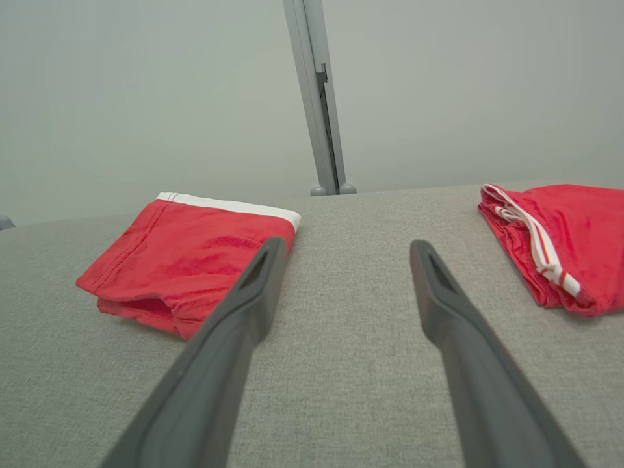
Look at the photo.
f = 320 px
depth order the surface at (88, 174) vs the surface at (550, 300) - farther ... The surface at (88, 174).
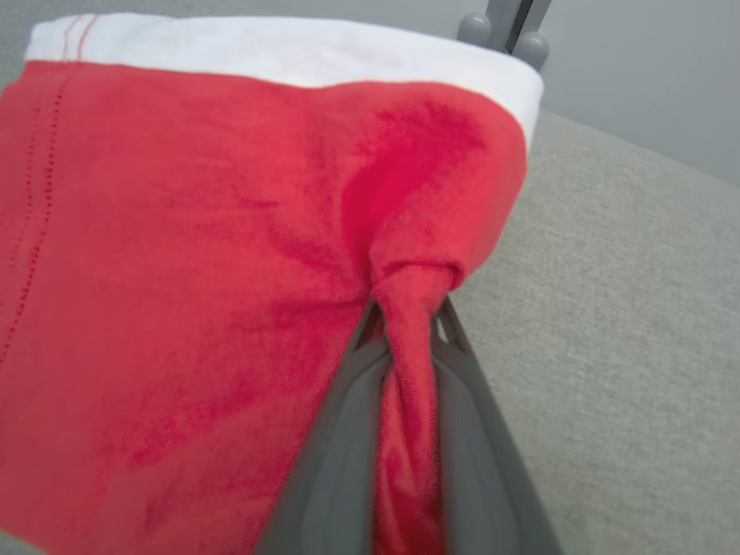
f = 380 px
depth order the surface at (627, 99) vs the surface at (721, 49) - farther ... The surface at (627, 99).
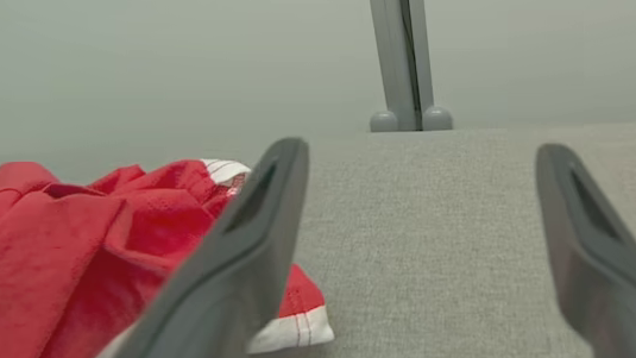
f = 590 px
depth order the surface at (567, 77) vs the surface at (98, 341) - farther ... The surface at (567, 77).
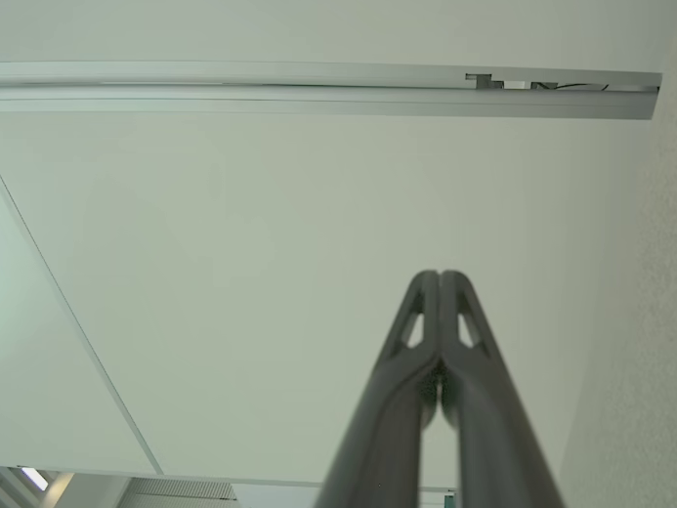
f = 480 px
depth order the surface at (194, 382) vs the surface at (580, 223) - farther ... The surface at (194, 382).
